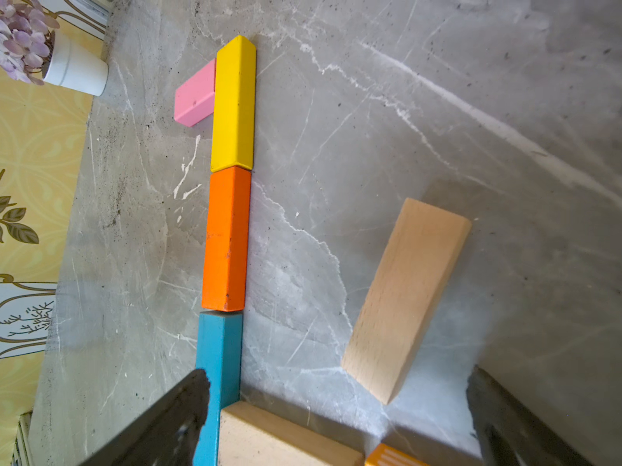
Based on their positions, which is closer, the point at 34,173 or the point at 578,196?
the point at 578,196

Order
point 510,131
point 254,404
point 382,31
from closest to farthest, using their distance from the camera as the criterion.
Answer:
point 510,131, point 382,31, point 254,404

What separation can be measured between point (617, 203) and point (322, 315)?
12.6cm

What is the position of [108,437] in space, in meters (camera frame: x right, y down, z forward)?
(-0.209, 0.198, 0.289)

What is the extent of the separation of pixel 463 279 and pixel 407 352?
3.7 cm

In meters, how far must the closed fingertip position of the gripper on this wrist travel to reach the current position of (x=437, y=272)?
0.055

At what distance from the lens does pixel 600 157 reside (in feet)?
0.271

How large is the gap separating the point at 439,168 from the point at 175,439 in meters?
0.136

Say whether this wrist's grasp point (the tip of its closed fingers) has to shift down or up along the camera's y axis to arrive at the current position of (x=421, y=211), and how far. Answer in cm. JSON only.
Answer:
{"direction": "up", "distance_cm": 5.9}

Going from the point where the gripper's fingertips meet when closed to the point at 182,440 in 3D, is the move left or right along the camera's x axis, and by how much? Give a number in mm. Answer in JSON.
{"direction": "left", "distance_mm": 49}

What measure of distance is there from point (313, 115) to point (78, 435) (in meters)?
0.449

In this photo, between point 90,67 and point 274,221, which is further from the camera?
point 90,67

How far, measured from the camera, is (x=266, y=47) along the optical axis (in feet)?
0.663

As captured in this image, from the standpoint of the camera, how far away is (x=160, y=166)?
11.42 inches

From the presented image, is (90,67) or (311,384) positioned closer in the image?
(311,384)

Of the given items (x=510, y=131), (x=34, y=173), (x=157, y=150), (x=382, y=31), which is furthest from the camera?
(x=34, y=173)

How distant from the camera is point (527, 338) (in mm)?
89

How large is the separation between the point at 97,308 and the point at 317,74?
0.375 metres

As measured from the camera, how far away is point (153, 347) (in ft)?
0.832

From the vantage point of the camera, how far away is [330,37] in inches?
6.40

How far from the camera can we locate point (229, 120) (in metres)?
0.191

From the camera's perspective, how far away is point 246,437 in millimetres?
146

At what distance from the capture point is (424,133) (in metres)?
0.121

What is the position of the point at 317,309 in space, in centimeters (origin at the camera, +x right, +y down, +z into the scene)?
(0.5, 4.0, 14.6)

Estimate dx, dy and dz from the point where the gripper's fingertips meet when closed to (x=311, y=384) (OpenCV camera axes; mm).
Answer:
(-7, 26, 49)

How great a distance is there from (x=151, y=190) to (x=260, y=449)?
0.259 metres

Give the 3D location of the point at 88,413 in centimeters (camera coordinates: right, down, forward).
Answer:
(-26.1, 19.9, 33.0)
